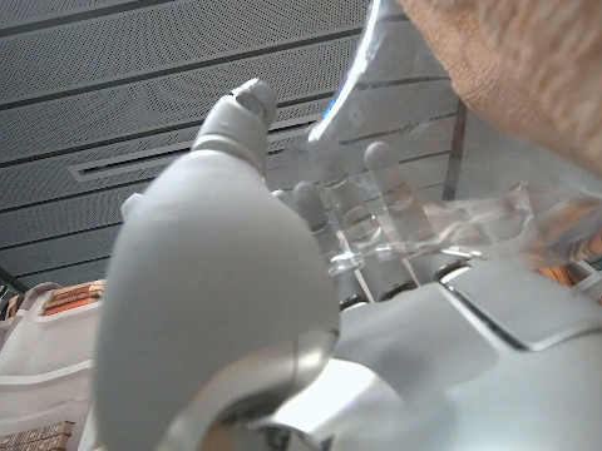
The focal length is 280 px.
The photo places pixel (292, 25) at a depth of 1068mm.
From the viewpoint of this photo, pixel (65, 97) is 1154mm away.
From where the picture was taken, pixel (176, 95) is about 1191mm away.
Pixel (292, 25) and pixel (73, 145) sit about 1050mm from each other.
